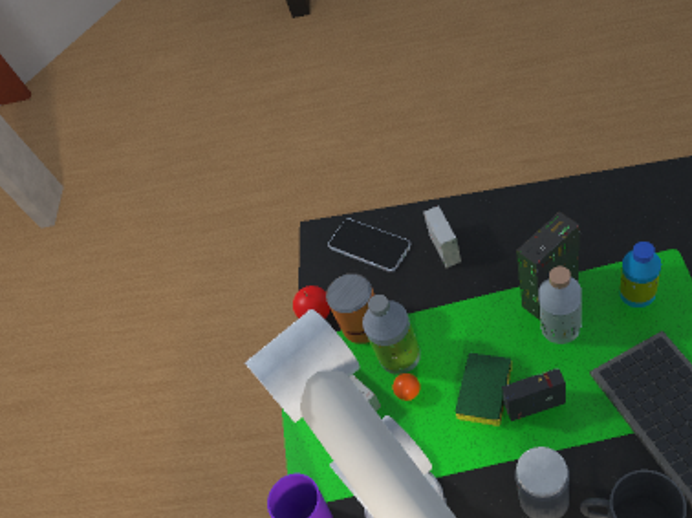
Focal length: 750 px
The spot at pixel [476, 163] has a depth from the camera of 240.6 centimeters.
The camera is separated from the mug at [641, 515] by 98.3 centimeters.
The distance between the lens and the sponge at [484, 388] is 112.3 centimeters.
In this image, the depth of the jar at [542, 484] is roughly 92.4 centimeters.
The range from the camera to the spot at pixel [367, 460] is 76.6 centimeters.
